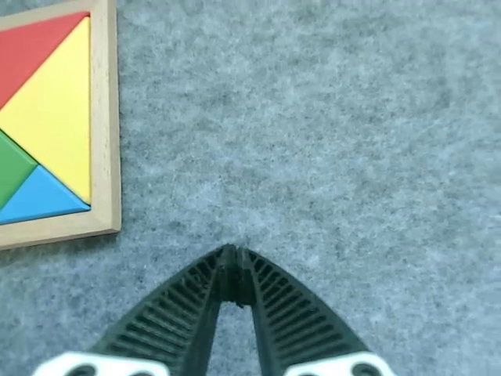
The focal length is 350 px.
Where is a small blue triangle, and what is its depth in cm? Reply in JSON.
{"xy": [42, 197], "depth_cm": 15.3}
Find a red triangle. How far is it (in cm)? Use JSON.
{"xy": [27, 46], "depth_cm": 17.3}
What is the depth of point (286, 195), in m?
0.148
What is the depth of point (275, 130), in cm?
15.5
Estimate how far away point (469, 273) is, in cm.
13.2
